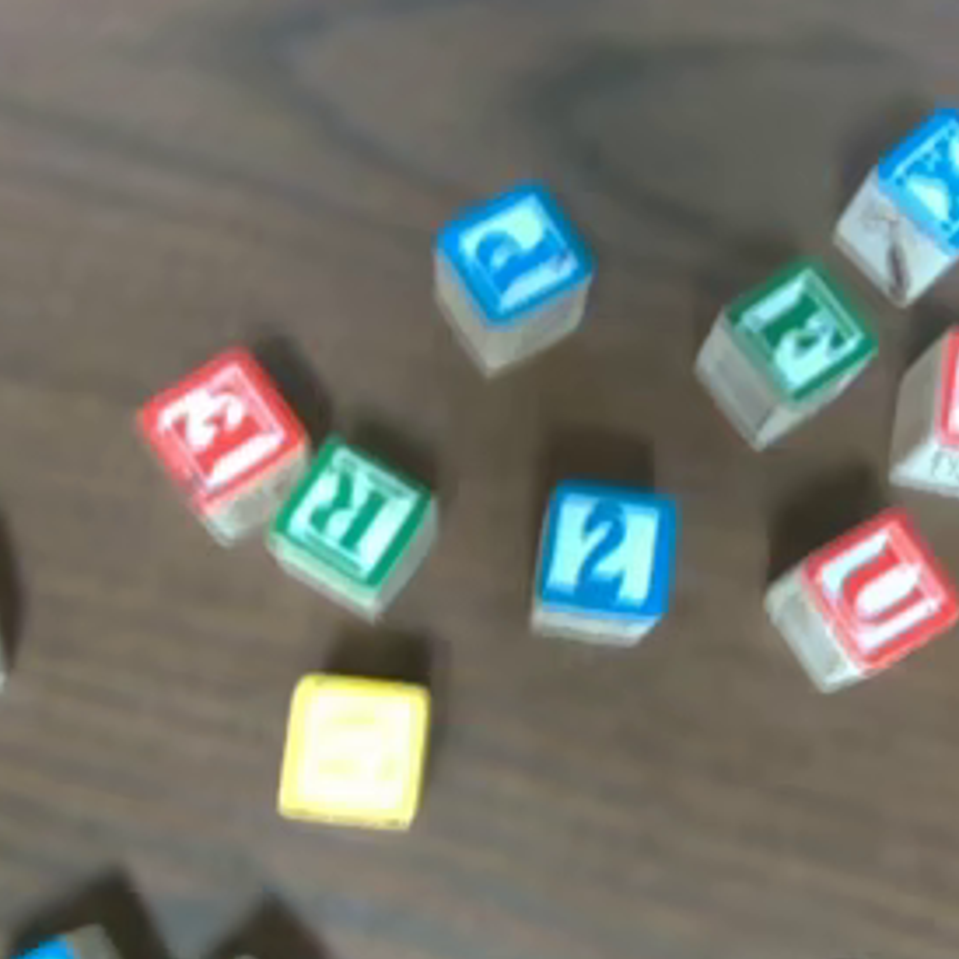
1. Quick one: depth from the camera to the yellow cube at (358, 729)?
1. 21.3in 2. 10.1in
2
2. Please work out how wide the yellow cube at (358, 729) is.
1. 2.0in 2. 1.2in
2
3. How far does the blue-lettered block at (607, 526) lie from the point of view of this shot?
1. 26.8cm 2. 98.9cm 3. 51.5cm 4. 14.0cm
1
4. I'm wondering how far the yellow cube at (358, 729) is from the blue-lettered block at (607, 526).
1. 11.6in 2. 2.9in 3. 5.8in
2
